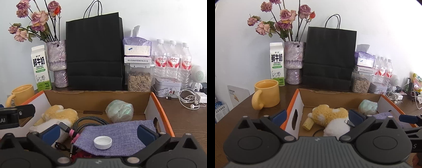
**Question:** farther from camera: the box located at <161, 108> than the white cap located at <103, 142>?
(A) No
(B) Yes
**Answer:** (B) Yes

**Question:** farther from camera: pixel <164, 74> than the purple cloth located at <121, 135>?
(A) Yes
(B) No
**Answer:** (A) Yes

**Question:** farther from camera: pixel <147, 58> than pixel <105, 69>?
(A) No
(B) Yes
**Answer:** (A) No

